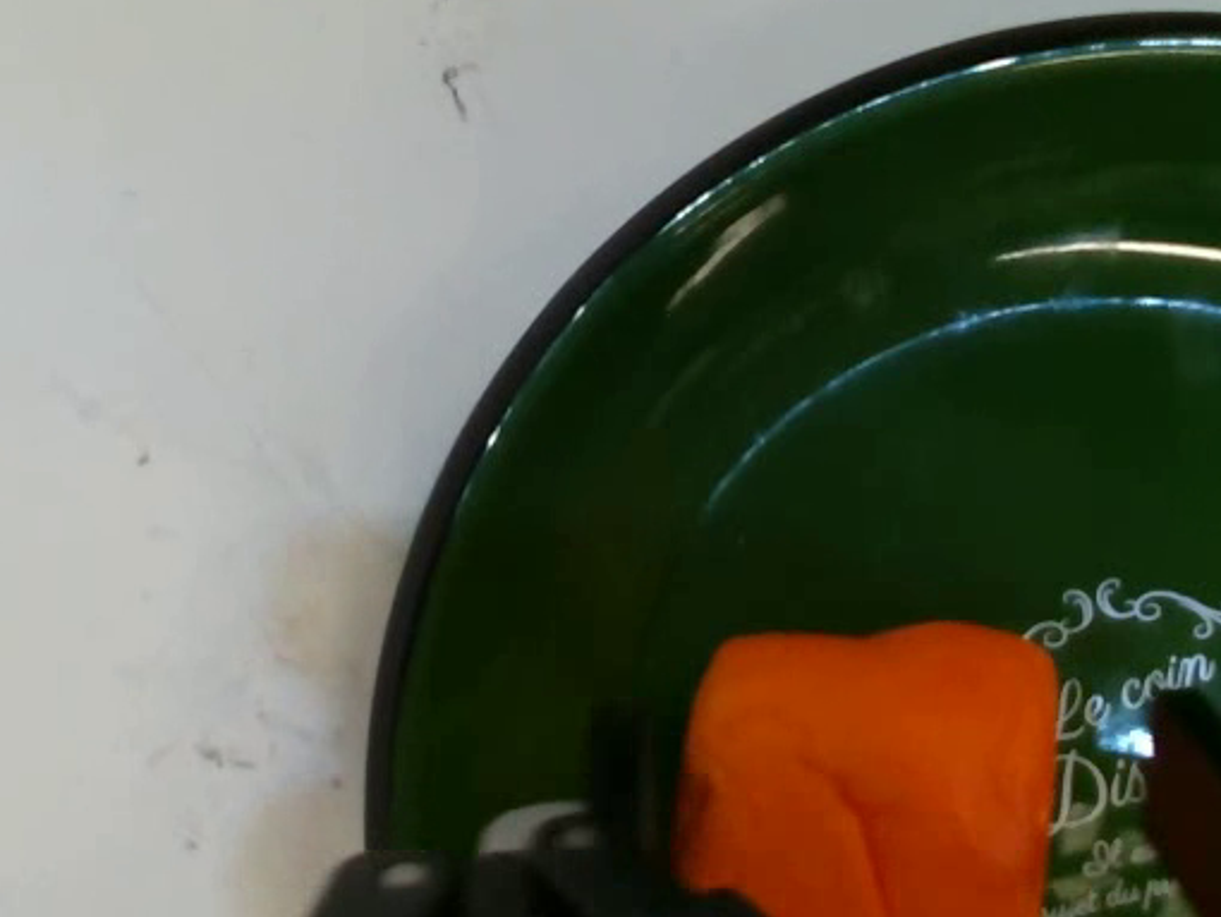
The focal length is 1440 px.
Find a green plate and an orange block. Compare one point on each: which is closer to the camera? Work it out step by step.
Green plate: at (1011, 338), depth ~ 23.0 cm
Orange block: at (867, 774), depth ~ 17.8 cm
Comparison: 17.8 < 23.0
Closer to the camera: orange block
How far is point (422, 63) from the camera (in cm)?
25.5
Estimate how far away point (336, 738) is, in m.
0.24
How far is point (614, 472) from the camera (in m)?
0.23
